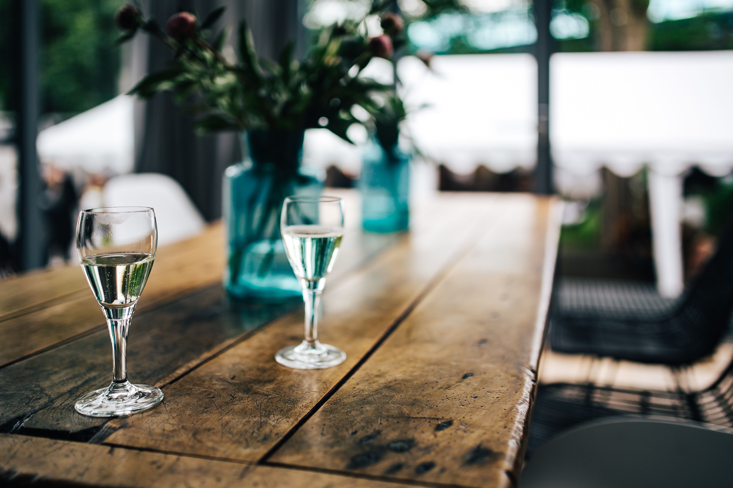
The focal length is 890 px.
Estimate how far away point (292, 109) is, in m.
1.07
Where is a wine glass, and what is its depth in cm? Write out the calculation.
Position in the image: (118, 295)
Edges: (116, 207), (118, 415)
Size in the image = √((118 − 116)² + (415 − 207)²) = 208 px
Real size ≈ 17.4 cm
Distance from the camera = focal length × real size / size in the image = 890 × 17.4 / 208 = 74.5 cm
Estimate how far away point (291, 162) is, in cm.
109.6
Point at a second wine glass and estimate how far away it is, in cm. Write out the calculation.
Position in the image: (311, 271)
Edges: (310, 369), (313, 197)
Size in the image = √((313 − 310)² + (369 − 197)²) = 172 px
Real size ≈ 16.5 cm
Distance from the camera = focal length × real size / size in the image = 890 × 16.5 / 172 = 85.4 cm
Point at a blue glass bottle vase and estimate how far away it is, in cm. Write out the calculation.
Position in the image: (262, 213)
Edges: (252, 298), (274, 132)
Size in the image = √((274 − 252)² + (298 − 132)²) = 167 px
Real size ≈ 20.5 cm
Distance from the camera = focal length × real size / size in the image = 890 × 20.5 / 167 = 109.3 cm
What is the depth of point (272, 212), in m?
1.08
